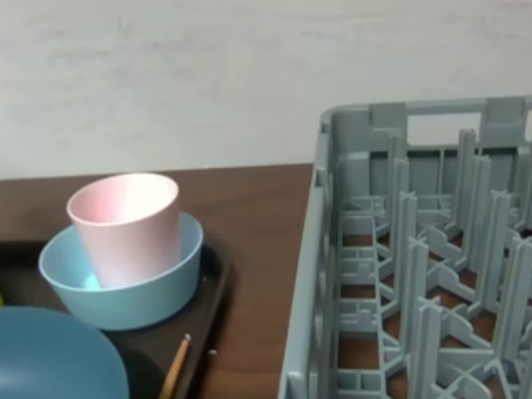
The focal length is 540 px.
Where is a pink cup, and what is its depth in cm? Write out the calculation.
Location: (132, 256)
Opposite edges: (84, 245), (178, 207)
Apparent size = √((178 − 84)² + (245 − 207)²) = 101 px
Physical size ≈ 6.6 cm
Distance = focal length × physical size ÷ apparent size = 540 × 6.6 ÷ 101 = 35.3 cm
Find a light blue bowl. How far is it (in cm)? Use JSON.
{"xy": [132, 306], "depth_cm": 36.0}
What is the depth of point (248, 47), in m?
0.557
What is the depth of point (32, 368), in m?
0.320
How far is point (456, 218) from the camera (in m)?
0.441
